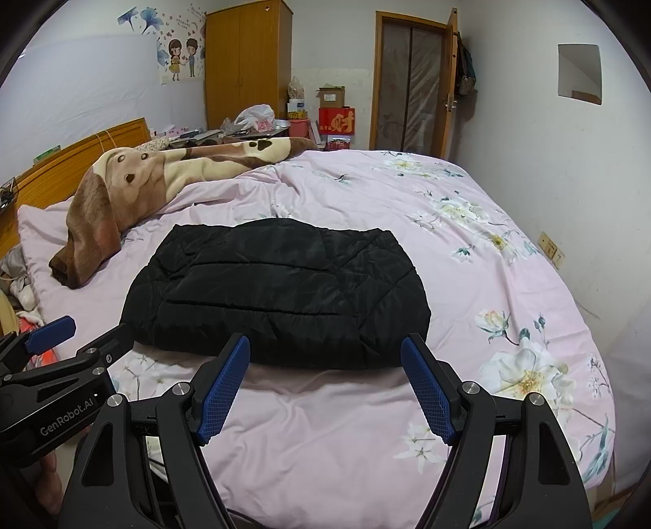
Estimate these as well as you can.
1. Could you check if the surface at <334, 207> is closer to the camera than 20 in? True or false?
false
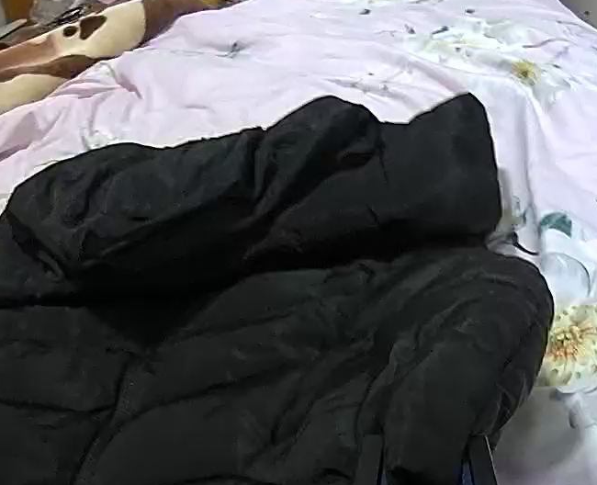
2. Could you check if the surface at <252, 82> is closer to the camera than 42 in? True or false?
true
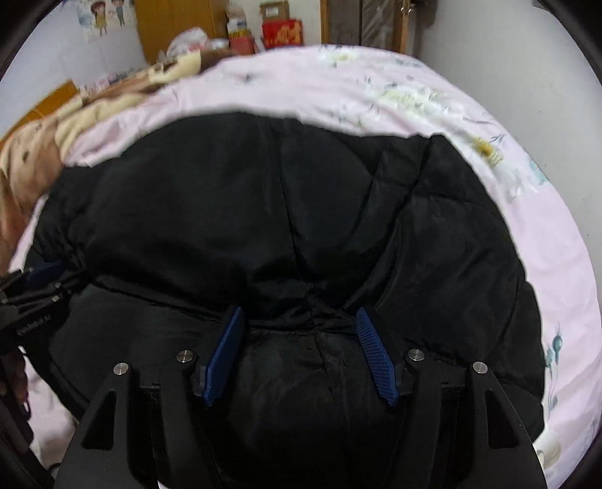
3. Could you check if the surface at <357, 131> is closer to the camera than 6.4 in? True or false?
false
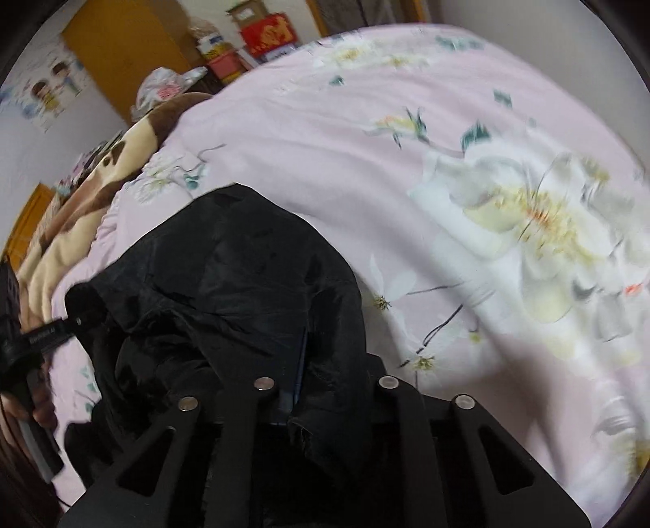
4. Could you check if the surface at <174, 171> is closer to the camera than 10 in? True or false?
false
